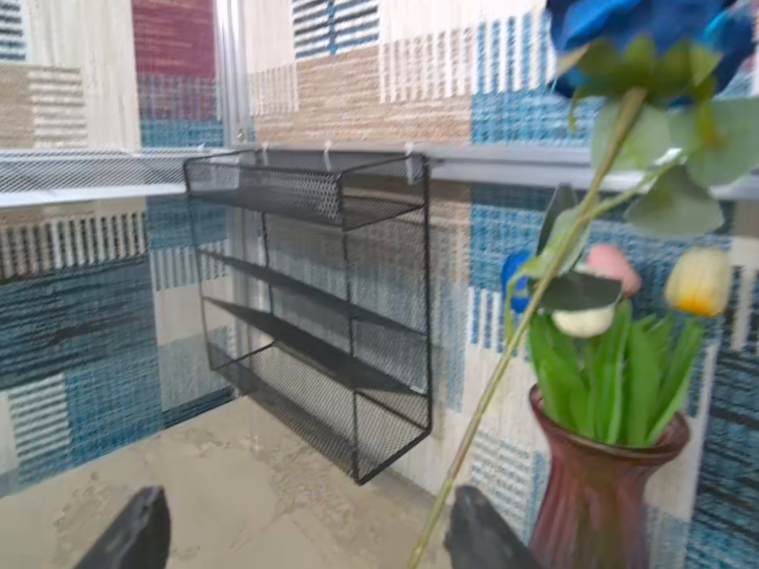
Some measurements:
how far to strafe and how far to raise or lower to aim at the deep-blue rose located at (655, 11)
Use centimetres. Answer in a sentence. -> The offset is 12.5 cm to the right and 8.0 cm up.
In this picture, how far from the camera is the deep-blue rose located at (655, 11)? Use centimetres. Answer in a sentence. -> I'd say 17.0 cm.
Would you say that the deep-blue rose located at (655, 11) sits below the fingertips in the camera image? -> No.
